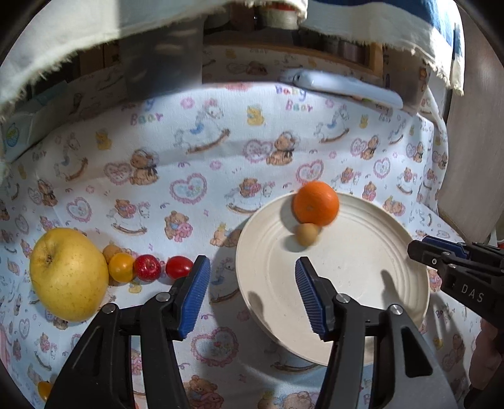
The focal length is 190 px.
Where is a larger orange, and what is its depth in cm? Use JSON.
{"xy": [315, 203], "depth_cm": 18.6}
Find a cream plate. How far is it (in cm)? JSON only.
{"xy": [359, 252], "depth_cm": 17.8}
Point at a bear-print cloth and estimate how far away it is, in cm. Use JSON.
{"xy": [186, 166], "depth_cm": 16.4}
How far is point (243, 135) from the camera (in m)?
0.159
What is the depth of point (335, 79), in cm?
14.3
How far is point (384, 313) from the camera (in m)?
0.062
